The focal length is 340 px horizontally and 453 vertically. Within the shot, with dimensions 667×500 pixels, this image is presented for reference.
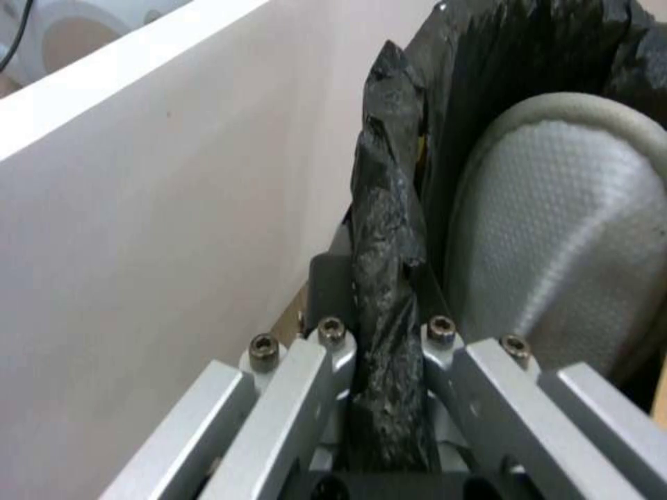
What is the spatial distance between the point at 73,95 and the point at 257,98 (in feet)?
0.412

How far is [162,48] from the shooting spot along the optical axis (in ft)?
0.681

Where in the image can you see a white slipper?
[562,243]

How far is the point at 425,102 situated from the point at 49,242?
0.197 metres

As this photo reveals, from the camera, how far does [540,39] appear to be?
16.5 centimetres

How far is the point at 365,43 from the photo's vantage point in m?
0.399

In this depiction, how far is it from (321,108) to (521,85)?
0.774 feet

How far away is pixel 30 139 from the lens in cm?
16.8

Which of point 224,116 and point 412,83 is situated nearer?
point 412,83

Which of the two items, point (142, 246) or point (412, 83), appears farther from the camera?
point (142, 246)

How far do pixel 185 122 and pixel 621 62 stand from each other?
0.245 metres

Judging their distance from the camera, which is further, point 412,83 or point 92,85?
point 92,85

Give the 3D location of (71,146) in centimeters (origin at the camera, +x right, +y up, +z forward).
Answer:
(-13.4, 3.9, 17.4)

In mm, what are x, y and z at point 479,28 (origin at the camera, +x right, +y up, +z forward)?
(67, 75, 154)

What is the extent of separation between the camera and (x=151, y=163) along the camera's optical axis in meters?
0.215

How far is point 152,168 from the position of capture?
21.6cm

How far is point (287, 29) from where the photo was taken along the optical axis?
0.269 meters

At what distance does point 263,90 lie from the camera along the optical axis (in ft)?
0.915
